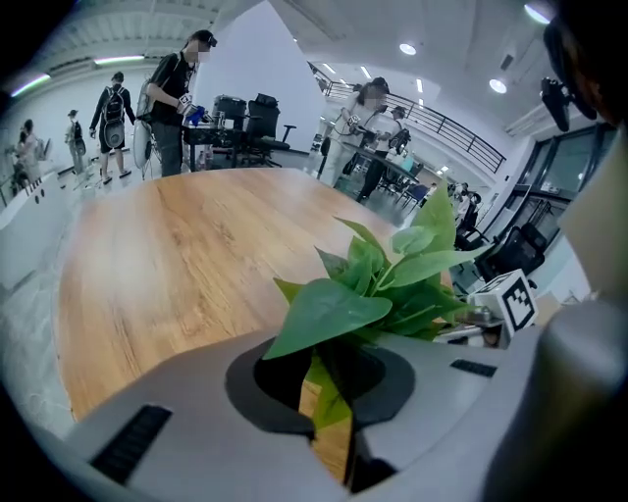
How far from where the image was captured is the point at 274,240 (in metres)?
0.318

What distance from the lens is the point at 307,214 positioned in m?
0.457

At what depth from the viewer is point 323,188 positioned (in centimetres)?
70.3

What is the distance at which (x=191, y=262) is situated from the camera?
8.24 inches

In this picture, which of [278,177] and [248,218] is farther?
[278,177]

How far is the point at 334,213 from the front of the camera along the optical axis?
1.732ft

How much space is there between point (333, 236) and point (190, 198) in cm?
41.6

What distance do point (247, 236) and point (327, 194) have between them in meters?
0.470

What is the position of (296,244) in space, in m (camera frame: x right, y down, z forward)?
(-0.039, -0.013, 0.333)

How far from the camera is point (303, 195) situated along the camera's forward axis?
1.834 ft

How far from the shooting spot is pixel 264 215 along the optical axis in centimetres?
37.7

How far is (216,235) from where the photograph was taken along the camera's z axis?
27.0 cm

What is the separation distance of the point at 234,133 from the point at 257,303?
5.428 ft

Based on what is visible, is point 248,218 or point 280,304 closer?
point 280,304

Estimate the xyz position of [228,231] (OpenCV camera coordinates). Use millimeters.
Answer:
(-183, -39, 289)

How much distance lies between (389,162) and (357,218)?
0.784 metres

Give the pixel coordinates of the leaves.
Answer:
(392, 284)

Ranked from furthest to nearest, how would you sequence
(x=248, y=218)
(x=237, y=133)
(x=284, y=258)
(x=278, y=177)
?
(x=237, y=133) > (x=278, y=177) > (x=248, y=218) > (x=284, y=258)
